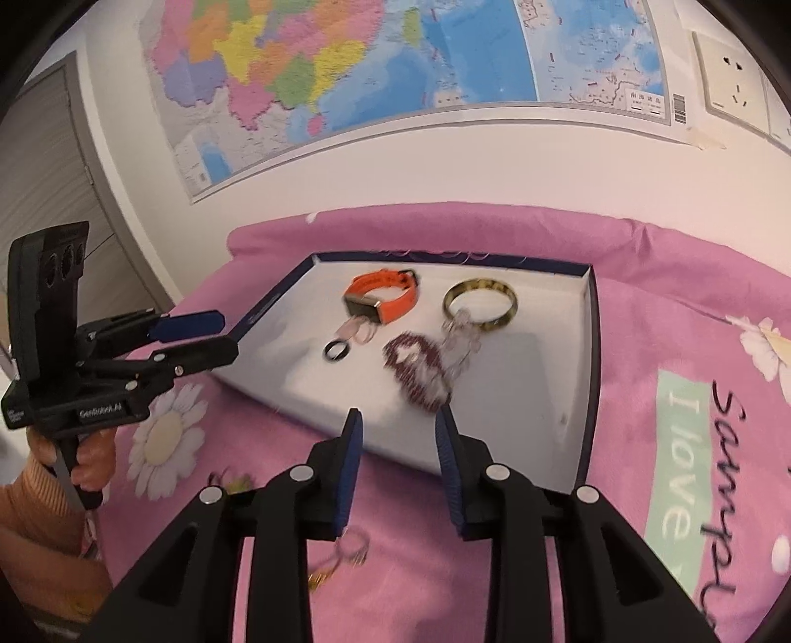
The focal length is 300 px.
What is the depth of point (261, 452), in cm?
19.4
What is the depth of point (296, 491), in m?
0.067
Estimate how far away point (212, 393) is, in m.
0.254
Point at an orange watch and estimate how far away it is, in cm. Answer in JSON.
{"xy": [361, 304], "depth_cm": 25.2}
